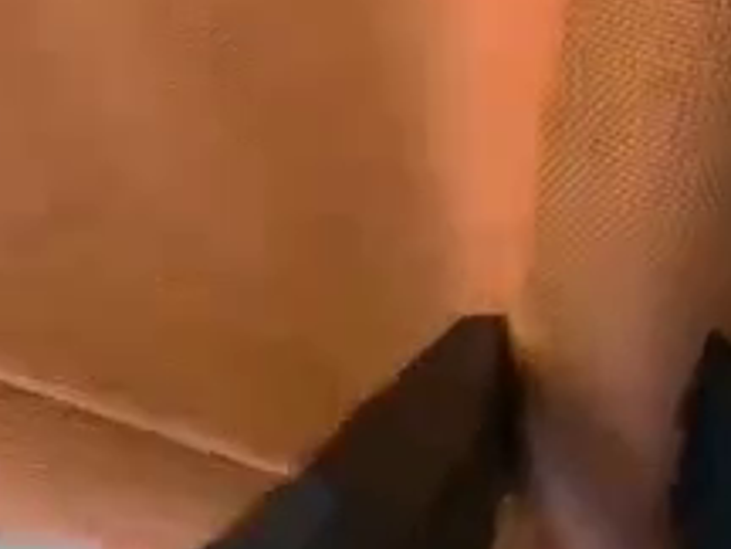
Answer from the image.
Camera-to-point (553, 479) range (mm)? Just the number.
104
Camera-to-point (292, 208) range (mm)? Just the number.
114
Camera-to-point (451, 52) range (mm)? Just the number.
111
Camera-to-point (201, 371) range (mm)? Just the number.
114
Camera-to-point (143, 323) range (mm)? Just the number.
114
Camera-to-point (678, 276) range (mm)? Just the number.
97
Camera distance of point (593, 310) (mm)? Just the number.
99
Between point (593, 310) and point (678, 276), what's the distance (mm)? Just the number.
8
